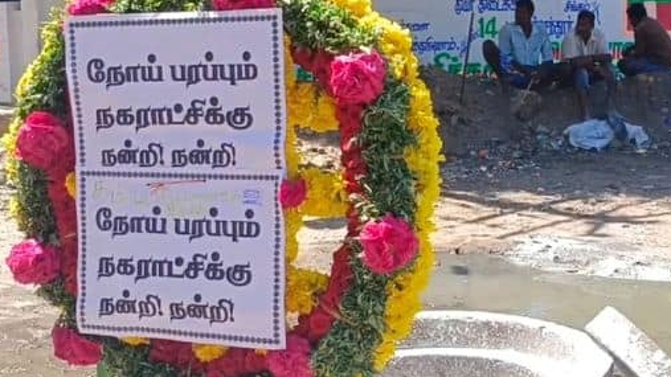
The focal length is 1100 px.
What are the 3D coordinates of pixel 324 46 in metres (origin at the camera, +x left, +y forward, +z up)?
(0.03, 3.62, 0.47)

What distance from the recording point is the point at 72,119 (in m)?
3.79

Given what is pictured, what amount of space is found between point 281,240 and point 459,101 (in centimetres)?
1015

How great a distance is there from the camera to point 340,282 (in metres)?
3.67

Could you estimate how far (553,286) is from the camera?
7.93 meters

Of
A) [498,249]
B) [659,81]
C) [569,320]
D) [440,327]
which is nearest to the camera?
[440,327]

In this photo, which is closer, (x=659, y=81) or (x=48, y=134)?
(x=48, y=134)

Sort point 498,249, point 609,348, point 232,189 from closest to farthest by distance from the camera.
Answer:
1. point 232,189
2. point 609,348
3. point 498,249

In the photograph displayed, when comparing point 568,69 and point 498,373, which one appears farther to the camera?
point 568,69

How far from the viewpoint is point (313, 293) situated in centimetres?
373

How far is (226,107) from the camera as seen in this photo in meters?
3.59

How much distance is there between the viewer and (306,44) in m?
3.65

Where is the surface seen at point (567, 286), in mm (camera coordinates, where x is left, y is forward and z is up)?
(-1682, 7921, -711)

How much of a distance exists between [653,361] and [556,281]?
11.8 feet

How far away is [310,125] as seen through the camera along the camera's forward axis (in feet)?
12.5

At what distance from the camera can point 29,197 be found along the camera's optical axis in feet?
12.8

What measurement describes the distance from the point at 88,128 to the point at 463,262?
5.29m

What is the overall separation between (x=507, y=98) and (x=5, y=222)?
6.48 meters

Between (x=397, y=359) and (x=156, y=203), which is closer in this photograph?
(x=156, y=203)

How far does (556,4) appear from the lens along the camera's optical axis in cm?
1492

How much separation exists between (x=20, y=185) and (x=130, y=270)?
20.7 inches

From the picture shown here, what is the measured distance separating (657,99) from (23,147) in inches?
450

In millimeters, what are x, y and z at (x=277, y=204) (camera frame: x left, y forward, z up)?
(191, 3595, -52)
